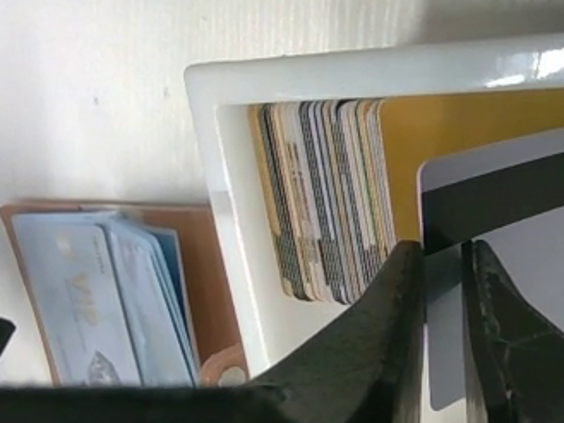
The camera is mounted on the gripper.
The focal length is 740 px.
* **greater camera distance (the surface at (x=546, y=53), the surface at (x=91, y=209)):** the surface at (x=91, y=209)
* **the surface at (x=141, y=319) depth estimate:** 350 mm
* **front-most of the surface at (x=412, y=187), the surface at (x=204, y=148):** the surface at (x=412, y=187)
